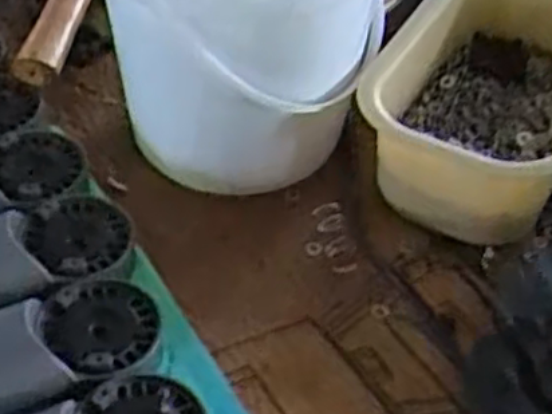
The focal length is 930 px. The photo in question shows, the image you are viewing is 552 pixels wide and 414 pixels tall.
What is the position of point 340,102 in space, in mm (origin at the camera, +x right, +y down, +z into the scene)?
(39, -62, 560)

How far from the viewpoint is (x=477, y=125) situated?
1.968 feet

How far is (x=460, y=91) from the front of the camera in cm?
62.2

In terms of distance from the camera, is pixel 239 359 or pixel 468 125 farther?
pixel 468 125

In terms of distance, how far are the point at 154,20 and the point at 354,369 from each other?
0.703 ft

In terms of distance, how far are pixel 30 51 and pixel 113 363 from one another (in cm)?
24.9

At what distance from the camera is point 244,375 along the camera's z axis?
19.58 inches

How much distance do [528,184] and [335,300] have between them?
0.12 meters

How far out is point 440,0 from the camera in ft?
2.02

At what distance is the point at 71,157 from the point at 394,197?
202mm

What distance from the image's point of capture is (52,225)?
21.27 inches

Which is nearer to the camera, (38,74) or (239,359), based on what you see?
(239,359)

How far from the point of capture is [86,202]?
1.825 ft

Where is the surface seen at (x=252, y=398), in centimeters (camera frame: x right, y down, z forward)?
(-1.2, 10.2, 48.9)

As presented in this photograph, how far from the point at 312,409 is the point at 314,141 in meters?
0.17

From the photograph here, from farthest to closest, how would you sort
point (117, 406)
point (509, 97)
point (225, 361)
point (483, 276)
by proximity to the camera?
point (509, 97)
point (483, 276)
point (225, 361)
point (117, 406)

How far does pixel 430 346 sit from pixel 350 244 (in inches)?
3.24

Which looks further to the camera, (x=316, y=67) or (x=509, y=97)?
(x=509, y=97)

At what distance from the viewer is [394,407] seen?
49.1 cm

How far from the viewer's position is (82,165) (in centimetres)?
57.8

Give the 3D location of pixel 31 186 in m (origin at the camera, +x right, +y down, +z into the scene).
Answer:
(-0.148, -0.012, 0.555)

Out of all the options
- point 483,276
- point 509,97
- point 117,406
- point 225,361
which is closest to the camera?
point 117,406

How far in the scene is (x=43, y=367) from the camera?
46.3cm
